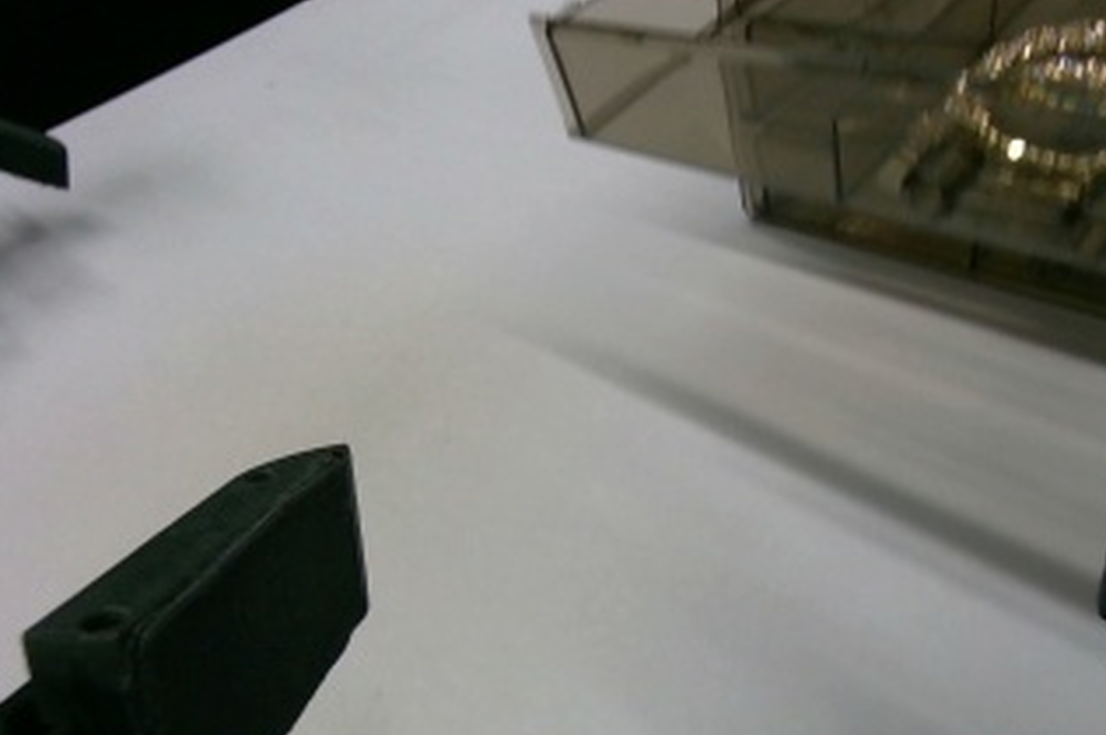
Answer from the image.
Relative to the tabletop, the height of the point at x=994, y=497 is 0 centimetres.
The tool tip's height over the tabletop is 7 centimetres.
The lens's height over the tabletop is 16 centimetres.
